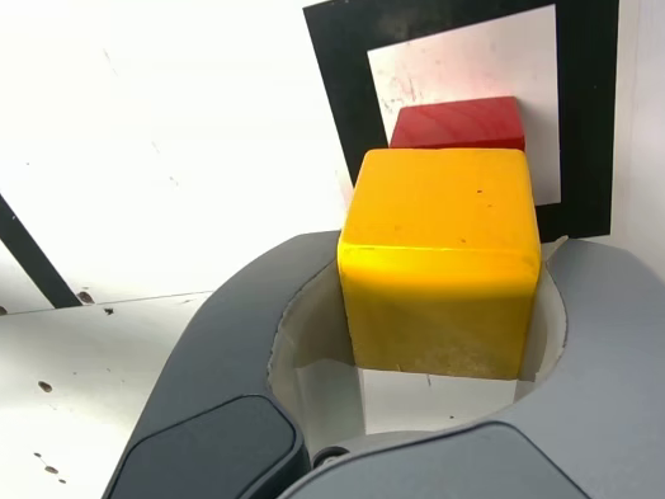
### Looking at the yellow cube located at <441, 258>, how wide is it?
Somewhere near 4.0 centimetres.

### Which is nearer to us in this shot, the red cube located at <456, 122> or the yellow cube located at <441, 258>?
It looks like the yellow cube is nearer.

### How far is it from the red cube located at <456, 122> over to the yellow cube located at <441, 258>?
About 8.1 centimetres, straight-line.

